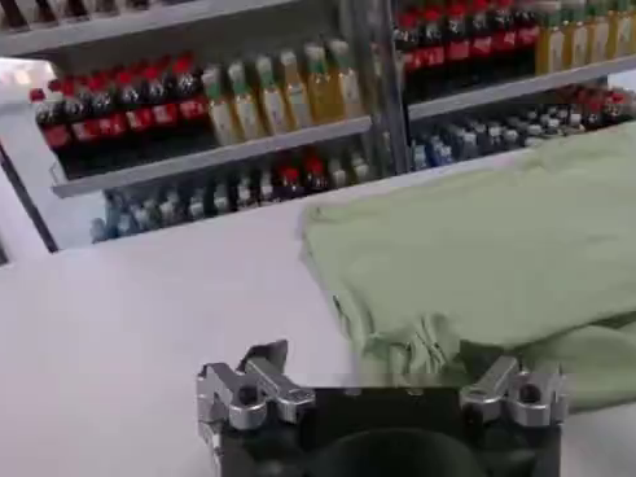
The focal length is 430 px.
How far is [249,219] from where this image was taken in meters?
0.535

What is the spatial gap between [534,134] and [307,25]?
0.787 m

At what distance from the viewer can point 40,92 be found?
115.1 centimetres

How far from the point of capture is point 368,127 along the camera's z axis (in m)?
1.203

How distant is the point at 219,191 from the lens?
135.0 cm

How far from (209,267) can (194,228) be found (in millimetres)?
106

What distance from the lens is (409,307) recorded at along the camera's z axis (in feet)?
1.087

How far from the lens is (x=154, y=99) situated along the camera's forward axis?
114.3cm

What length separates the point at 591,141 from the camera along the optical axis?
0.512 metres

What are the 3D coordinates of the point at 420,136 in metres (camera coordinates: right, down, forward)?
(0.350, -0.346, 1.434)

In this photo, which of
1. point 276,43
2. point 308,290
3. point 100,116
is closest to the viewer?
point 308,290

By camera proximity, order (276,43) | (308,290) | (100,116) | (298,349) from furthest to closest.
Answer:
(276,43)
(100,116)
(308,290)
(298,349)

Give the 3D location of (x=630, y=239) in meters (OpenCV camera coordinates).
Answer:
(0.266, 0.001, 0.344)

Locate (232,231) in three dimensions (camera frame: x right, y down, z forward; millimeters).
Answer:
(-100, -8, 516)

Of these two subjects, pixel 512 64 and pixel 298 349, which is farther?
pixel 512 64

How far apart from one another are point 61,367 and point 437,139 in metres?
1.255

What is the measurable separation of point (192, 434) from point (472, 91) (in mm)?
1197

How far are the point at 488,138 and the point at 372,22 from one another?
0.509m

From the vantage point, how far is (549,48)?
119.3 cm

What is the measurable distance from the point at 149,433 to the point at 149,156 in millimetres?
1037

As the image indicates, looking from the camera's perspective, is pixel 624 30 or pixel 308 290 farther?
pixel 624 30

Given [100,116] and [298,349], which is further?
[100,116]

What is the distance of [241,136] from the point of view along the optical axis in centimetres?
120.7
